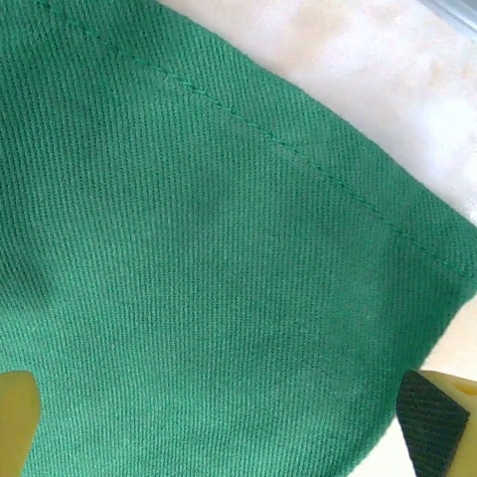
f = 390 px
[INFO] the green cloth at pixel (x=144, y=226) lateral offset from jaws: left: 2 cm
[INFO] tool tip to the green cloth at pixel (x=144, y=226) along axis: 3 cm
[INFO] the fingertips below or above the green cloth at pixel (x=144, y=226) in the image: below
